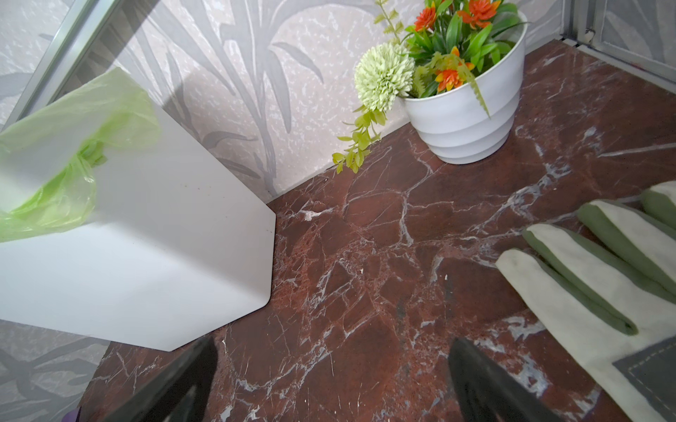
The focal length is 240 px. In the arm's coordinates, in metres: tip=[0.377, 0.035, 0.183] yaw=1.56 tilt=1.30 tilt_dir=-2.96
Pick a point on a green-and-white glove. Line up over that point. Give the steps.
Green-and-white glove: pixel (585, 285)
Spot straight below the gripper: (442, 405)
Error right in the picture ≈ 0.130 m
Error up in the picture ≈ 0.058 m
Picture right, in the arm's axes = (cos(yaw), sin(yaw)) = (cos(1.56), sin(1.56)) = (0.011, 1.000)
Picture up, in the arm's axes = (-sin(yaw), cos(yaw)) = (-1.000, 0.011)
Move = error right · picture right + error up · picture up = 0.130 · (0.011, 1.000) + 0.058 · (-1.000, 0.011) = (-0.057, 0.131) m
Target = tip + move = (0.377, 0.035) + (-0.057, 0.131) = (0.320, 0.166) m
Length of the move = √((-0.057)² + 0.131²) = 0.143 m
Lined up to begin with (within 0.02 m)? 0.143 ≥ 0.02, so no
